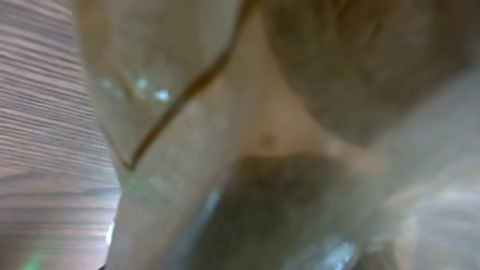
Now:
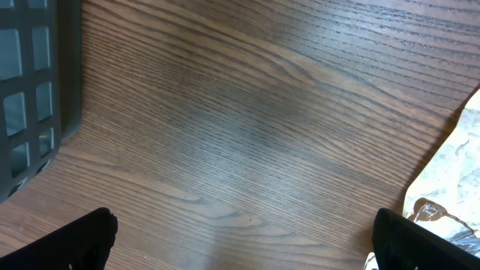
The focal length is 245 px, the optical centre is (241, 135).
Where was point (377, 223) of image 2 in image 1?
on the gripper
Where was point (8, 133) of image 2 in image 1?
out of view
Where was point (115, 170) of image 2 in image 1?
out of view
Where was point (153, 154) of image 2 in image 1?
out of view
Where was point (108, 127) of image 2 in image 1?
out of view
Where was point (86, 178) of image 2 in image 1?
out of view
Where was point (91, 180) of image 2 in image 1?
out of view
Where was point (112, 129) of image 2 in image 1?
out of view
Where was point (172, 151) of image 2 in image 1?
out of view
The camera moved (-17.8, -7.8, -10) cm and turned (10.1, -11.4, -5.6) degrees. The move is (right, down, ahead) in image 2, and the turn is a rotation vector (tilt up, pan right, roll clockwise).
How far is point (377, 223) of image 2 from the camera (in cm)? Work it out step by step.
In image 1: it moves with the camera, so can't triangulate
Depth ≈ 8.6 cm
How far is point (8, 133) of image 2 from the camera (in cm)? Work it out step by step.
In image 1: out of view, so can't triangulate
Depth ≈ 14.3 cm
